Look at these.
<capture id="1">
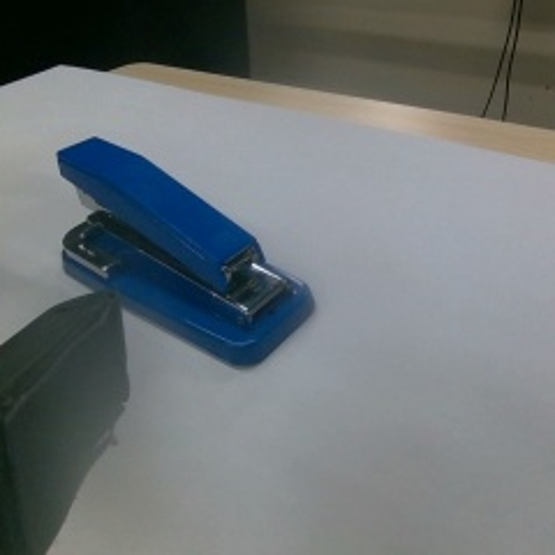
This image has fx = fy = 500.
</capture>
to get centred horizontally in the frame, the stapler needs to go right.
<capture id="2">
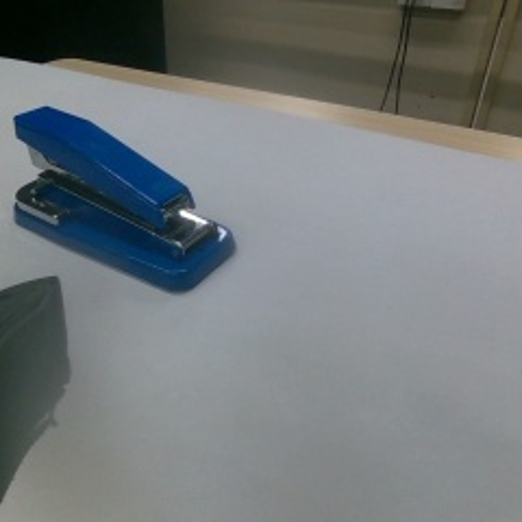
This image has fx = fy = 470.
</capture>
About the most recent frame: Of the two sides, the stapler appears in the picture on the left.
